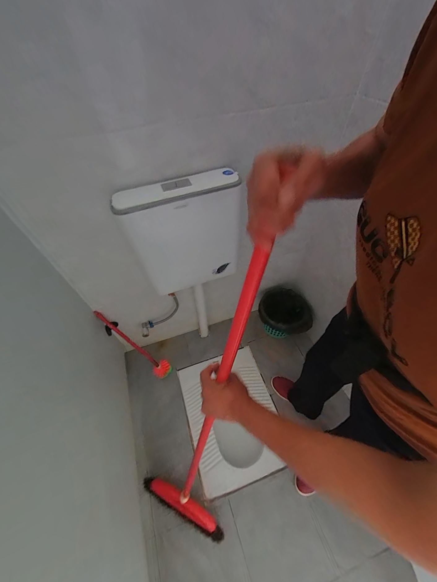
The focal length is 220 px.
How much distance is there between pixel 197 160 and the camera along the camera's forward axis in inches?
27.16

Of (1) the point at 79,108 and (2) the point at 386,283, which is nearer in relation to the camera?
(2) the point at 386,283

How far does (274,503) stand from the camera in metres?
0.954

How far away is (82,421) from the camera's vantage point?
3.909 feet

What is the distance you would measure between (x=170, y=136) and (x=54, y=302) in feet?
3.185

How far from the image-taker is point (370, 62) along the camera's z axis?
608 millimetres

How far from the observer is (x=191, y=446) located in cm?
112.2

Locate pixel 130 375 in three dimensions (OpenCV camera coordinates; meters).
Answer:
(-0.530, 0.509, 1.340)

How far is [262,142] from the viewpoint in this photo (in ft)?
2.285

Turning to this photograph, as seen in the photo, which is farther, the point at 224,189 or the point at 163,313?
the point at 163,313

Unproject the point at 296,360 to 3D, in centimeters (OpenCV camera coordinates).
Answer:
(50.2, 44.8, 143.1)

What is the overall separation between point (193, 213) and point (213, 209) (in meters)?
0.063

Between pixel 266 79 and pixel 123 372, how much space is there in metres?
1.459

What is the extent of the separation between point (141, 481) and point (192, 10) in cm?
154.6

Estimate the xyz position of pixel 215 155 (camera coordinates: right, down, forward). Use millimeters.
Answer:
(-8, -417, 683)

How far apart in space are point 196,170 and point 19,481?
4.828 feet

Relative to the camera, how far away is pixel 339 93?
64.2cm

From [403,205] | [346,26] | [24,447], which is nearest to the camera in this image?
[403,205]

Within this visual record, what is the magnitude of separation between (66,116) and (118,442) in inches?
54.63

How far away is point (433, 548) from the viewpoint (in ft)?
0.566

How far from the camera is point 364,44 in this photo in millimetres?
567

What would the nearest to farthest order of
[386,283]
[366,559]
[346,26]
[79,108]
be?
[386,283]
[79,108]
[346,26]
[366,559]
